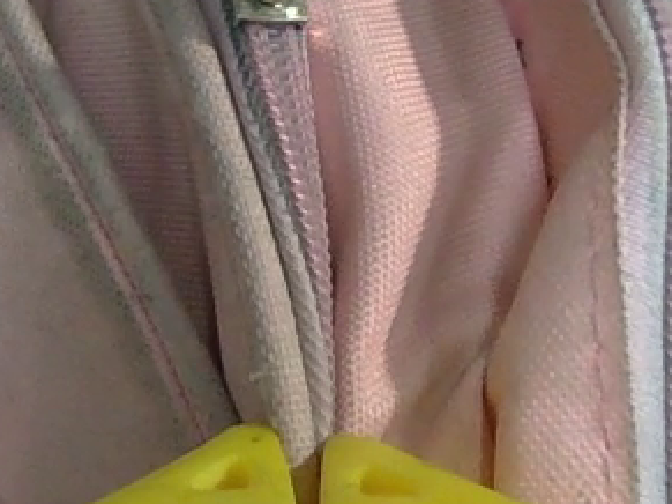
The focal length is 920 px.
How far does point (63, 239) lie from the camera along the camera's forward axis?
105mm

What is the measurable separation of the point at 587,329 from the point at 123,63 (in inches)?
2.42

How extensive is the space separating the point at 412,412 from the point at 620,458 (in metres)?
0.022

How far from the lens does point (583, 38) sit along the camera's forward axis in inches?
4.05

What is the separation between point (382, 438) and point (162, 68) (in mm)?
50

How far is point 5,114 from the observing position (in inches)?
4.25

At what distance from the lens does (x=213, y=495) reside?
0.264 feet

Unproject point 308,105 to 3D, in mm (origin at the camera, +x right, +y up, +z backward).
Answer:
(-3, 16, -101)

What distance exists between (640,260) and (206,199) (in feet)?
0.150

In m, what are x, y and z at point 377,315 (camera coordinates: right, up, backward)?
(0.004, -0.007, -0.103)

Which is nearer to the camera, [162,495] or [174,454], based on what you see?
[162,495]

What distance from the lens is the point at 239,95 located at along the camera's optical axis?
3.95 inches

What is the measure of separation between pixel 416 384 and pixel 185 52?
4.5cm

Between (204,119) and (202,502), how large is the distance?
0.133ft

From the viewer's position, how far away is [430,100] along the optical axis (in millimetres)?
109

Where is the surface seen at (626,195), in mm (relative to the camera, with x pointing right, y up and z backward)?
(30, 6, -95)

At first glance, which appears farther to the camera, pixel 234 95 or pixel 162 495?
pixel 234 95

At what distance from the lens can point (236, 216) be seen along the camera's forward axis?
96mm

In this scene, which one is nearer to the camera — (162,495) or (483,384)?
(162,495)

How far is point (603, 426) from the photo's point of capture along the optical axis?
9.4 cm

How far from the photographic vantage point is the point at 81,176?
0.344 feet
